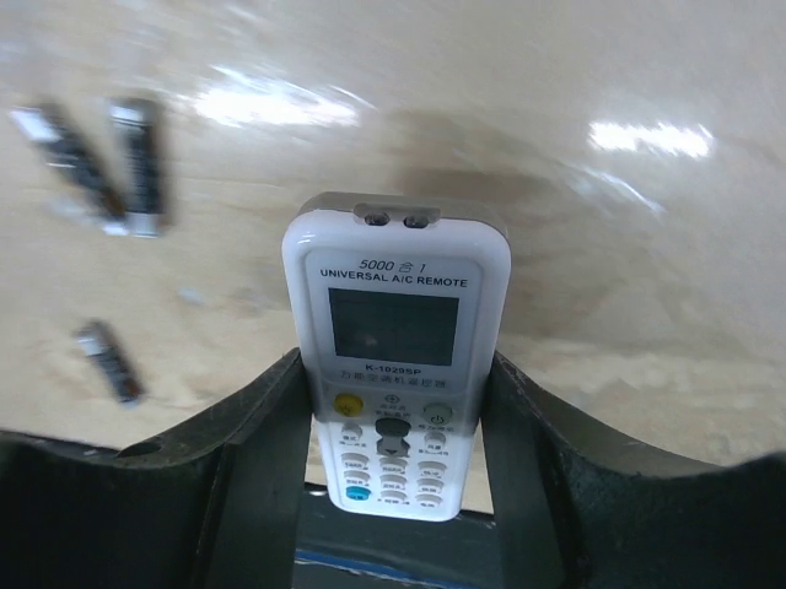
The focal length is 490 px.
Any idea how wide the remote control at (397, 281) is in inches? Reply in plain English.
I'd say 1.8 inches.
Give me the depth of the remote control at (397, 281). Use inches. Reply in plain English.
It's roughly 4.0 inches from the lens.
